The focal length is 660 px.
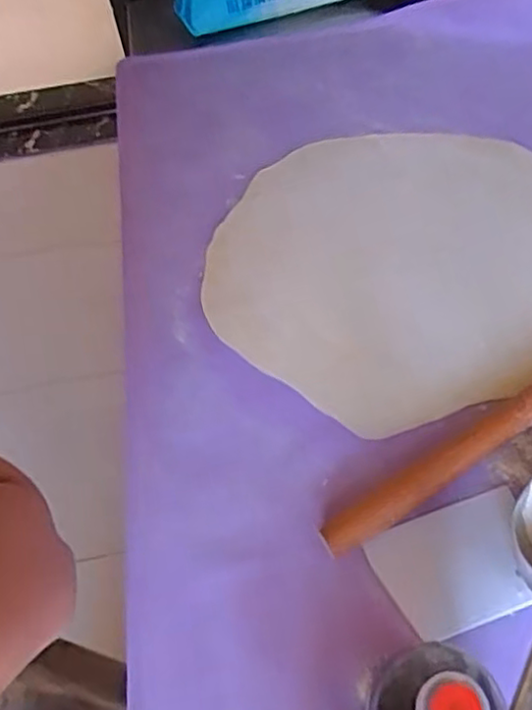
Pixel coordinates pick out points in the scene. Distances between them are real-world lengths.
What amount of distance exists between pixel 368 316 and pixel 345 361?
0.051 m

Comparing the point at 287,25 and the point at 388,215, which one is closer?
the point at 388,215

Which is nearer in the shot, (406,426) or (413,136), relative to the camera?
(406,426)

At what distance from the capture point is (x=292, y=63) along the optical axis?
0.755 m

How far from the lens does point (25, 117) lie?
66.92 inches

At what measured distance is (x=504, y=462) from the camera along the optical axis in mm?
516

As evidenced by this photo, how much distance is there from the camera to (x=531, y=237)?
0.618m

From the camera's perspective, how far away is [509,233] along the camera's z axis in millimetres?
624

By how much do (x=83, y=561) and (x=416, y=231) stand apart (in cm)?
94.8

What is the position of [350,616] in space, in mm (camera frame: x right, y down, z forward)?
(60, 180, 477)

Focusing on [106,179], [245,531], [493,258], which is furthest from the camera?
[106,179]

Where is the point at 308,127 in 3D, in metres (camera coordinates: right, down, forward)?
(0.047, -0.251, 0.708)

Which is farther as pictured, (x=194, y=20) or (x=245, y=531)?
(x=194, y=20)

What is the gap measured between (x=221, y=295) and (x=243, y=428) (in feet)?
0.431

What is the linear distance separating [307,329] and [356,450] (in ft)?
0.389

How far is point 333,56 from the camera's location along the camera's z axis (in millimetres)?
746

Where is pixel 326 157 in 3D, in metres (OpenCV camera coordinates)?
(0.065, -0.212, 0.694)

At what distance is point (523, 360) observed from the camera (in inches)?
21.54

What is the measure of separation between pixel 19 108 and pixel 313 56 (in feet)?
3.984

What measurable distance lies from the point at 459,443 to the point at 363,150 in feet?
1.131

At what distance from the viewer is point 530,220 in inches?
24.77

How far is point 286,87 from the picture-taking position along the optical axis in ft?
2.387

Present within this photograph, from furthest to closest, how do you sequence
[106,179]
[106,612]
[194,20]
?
[106,179] > [106,612] > [194,20]
